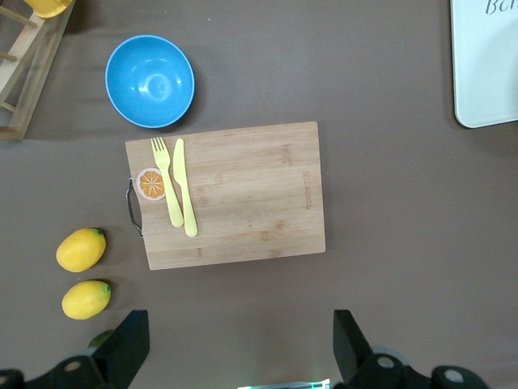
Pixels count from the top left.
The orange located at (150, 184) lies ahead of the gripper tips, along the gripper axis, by 38.2 cm.
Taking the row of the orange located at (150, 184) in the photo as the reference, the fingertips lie below it.
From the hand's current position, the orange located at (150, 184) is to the left.
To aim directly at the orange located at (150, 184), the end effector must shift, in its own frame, up.
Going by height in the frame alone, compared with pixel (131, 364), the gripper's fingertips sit higher.
